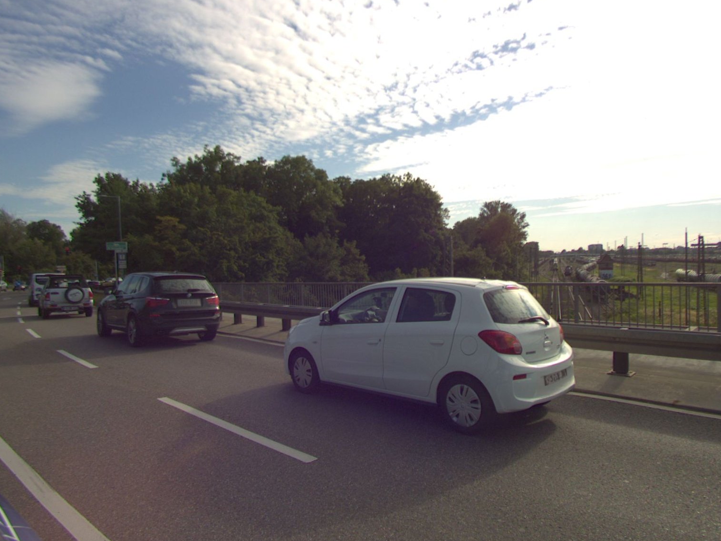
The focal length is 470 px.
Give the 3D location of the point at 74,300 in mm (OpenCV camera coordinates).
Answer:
(-11142, 1137, 18820)

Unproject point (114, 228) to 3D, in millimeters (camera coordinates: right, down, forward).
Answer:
(-23624, -3946, 46293)

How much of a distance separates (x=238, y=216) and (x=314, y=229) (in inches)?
987

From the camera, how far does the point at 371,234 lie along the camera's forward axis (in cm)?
6623

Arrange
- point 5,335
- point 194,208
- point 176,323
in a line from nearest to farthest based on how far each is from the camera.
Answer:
point 176,323
point 5,335
point 194,208

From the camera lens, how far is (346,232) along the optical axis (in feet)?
228

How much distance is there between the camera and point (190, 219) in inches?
1595

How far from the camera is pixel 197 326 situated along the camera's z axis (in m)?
10.4

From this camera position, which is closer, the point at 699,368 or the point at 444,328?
the point at 444,328

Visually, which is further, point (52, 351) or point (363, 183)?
point (363, 183)

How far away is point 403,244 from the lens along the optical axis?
64225mm

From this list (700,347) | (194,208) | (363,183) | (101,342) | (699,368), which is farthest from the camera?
(363,183)

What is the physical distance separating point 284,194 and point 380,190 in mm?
17228

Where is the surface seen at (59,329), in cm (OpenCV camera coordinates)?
(-957, 183, 1534)

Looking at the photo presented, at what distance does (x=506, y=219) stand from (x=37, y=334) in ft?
233

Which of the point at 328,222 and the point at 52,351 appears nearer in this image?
the point at 52,351

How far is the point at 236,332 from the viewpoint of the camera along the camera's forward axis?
41.9ft

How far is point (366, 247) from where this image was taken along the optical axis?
65.7m

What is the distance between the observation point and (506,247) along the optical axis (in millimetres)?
75244

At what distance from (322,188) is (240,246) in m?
22.7

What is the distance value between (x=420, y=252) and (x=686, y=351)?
5743cm

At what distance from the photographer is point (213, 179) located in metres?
55.9

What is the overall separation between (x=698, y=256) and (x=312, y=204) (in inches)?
1846
